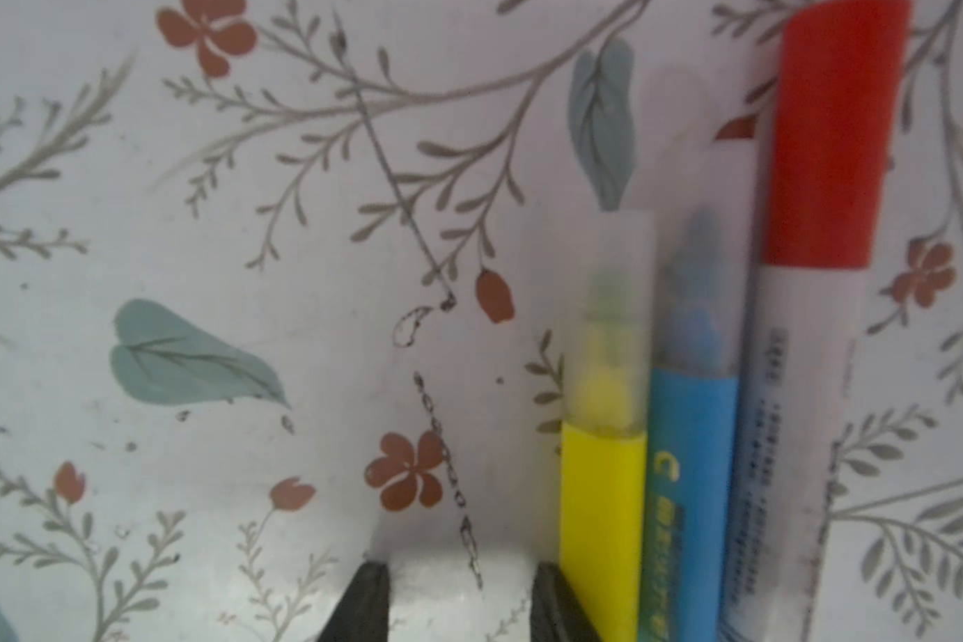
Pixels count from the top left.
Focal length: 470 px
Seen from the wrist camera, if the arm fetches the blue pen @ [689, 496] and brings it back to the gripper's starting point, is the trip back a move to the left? yes
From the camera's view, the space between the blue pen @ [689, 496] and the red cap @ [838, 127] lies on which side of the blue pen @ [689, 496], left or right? right
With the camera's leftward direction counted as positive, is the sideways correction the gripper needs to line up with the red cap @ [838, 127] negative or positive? negative
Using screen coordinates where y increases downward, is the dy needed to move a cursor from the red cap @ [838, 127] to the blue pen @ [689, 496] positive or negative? positive
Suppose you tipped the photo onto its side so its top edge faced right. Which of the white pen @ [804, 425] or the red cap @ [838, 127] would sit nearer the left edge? the white pen
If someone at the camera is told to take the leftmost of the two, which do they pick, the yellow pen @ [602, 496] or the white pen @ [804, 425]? the yellow pen
